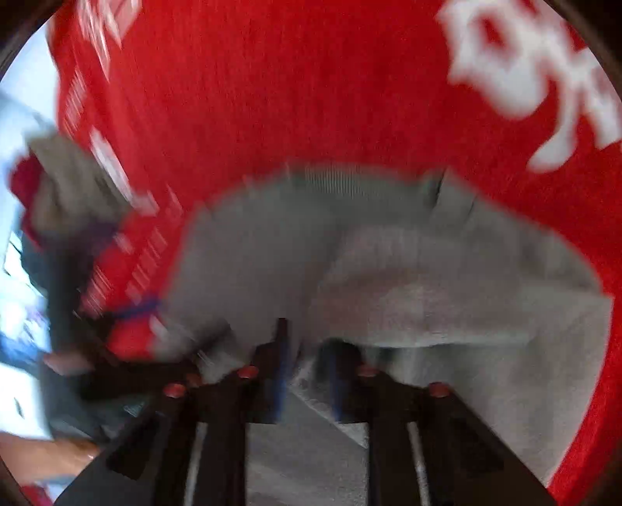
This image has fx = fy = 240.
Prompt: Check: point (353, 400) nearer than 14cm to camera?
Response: Yes.

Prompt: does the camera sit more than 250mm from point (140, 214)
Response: Yes.

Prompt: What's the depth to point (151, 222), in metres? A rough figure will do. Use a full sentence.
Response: The camera sees point (151, 222) at a depth of 0.47m.

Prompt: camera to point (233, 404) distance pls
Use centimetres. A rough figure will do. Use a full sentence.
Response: The depth of point (233, 404) is 6cm.

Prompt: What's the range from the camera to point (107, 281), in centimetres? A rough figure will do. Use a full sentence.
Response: Point (107, 281) is at a depth of 48cm.

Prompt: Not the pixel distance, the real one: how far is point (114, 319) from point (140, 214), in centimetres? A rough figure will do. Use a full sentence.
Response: The distance separating point (114, 319) and point (140, 214) is roughly 45cm.

